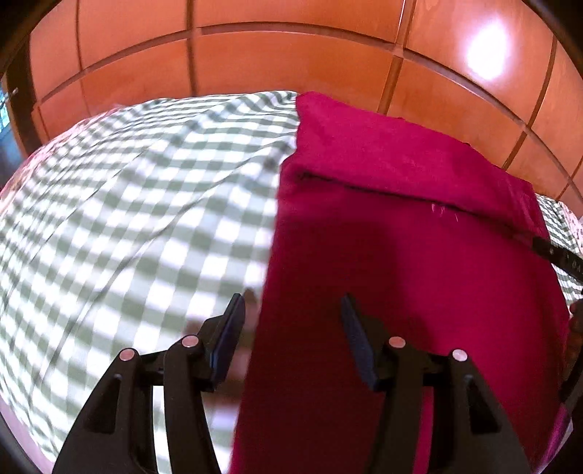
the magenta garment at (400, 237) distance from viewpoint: 15 centimetres
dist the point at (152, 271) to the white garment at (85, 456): No white garment in this image
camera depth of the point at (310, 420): 9 centimetres
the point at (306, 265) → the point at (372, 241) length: 5 centimetres
